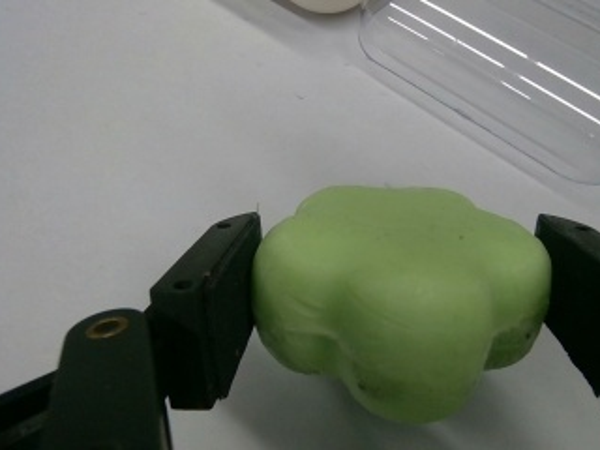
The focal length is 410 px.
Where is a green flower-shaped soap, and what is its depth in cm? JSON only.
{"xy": [402, 276], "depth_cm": 6.9}
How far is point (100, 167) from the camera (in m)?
0.151
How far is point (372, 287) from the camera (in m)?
0.069
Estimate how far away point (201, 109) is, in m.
0.164
